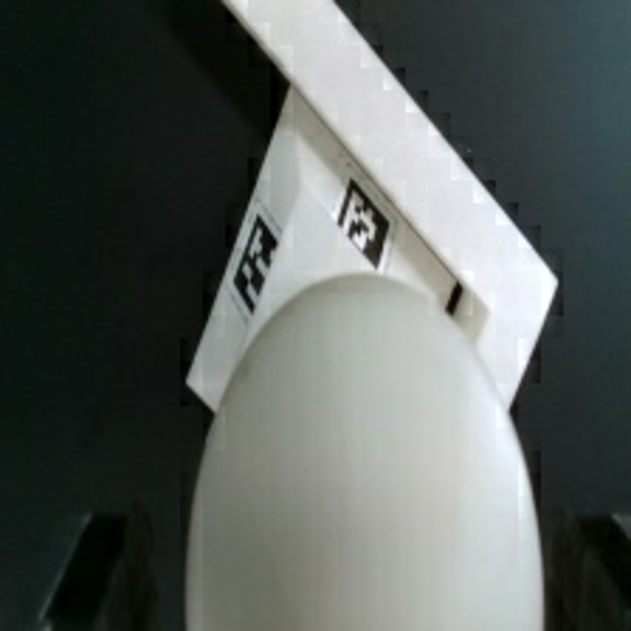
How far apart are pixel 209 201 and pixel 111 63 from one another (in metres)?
0.051

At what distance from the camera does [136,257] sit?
0.195 meters

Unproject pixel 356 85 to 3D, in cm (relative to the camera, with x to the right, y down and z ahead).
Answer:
(1.3, -4.6, 16.3)

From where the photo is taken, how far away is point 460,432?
0.277 feet

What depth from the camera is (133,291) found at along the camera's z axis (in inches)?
7.75

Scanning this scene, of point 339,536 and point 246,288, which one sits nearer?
point 339,536

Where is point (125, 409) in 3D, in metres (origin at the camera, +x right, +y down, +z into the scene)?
(-0.088, 0.025, 0.202)

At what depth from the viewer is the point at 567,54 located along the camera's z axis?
19.1 cm

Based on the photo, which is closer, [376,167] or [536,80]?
[376,167]

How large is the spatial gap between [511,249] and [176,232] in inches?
5.47

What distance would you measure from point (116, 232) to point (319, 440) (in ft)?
0.507

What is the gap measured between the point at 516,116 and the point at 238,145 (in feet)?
0.396

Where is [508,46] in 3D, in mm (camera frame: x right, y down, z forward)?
(80, -63, 190)

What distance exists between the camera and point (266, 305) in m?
0.142

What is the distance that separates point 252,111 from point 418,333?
0.407ft

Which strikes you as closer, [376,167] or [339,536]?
[339,536]

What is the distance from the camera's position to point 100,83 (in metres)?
0.188

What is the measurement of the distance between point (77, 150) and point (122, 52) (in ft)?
0.101

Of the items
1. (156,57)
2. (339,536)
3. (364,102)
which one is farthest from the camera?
(156,57)

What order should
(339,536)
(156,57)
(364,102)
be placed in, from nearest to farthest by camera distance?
(339,536) → (364,102) → (156,57)

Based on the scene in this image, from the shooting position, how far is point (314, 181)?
0.184 metres

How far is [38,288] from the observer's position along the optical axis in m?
0.196

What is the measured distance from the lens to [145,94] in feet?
0.619
